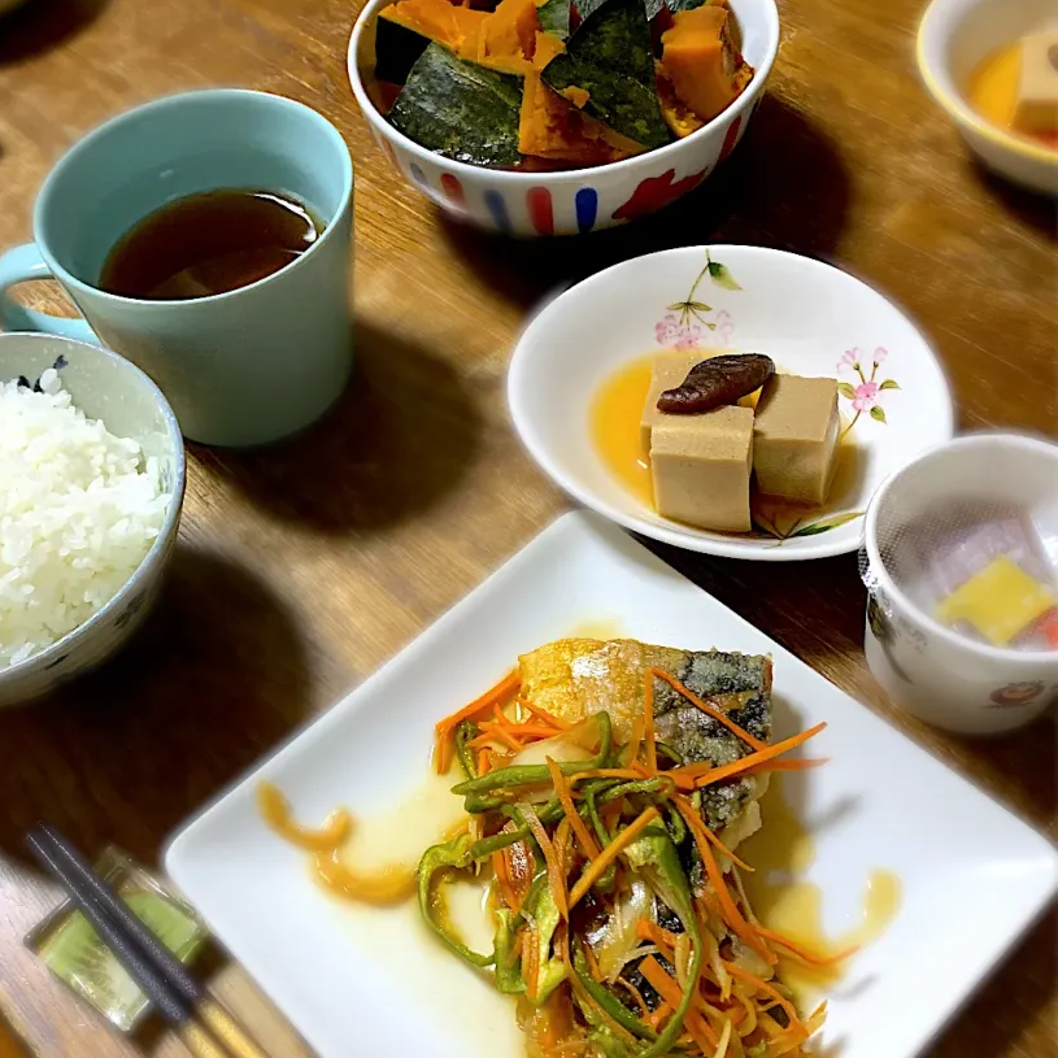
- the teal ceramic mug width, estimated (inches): 4
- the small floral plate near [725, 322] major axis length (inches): 5
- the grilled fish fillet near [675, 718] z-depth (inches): 16
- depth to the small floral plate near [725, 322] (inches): 19
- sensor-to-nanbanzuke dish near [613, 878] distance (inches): 15
